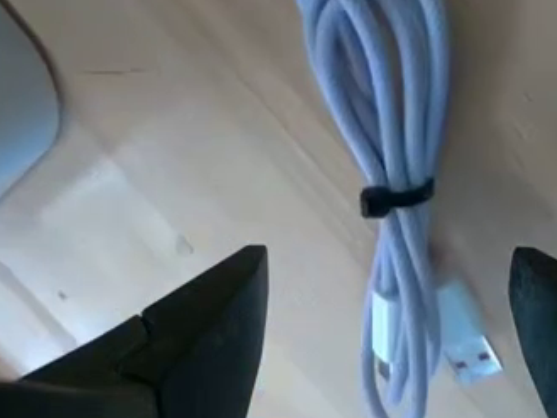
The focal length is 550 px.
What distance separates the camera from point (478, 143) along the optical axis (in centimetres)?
11.7

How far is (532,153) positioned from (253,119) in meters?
0.069

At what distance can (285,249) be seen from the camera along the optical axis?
15.9 centimetres

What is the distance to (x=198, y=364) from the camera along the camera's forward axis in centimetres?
6.9

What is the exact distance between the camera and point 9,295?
0.793 ft

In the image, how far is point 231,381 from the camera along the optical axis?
0.082 meters

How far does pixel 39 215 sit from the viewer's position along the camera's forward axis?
0.204 metres

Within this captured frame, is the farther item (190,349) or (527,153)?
(527,153)

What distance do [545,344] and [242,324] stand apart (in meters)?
0.050

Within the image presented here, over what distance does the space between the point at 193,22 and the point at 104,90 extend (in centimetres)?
3.9

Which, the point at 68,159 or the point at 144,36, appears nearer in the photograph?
the point at 144,36

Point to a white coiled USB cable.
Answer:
(388, 214)

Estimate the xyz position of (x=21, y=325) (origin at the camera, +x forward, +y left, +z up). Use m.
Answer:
(0.251, 0.108, -0.049)

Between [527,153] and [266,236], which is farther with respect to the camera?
[266,236]

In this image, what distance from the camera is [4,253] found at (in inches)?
8.97

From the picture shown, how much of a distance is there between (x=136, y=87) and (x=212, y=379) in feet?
0.337

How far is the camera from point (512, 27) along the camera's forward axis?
102 mm

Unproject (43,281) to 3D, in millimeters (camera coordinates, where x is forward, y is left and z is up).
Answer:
(225, 89, -28)
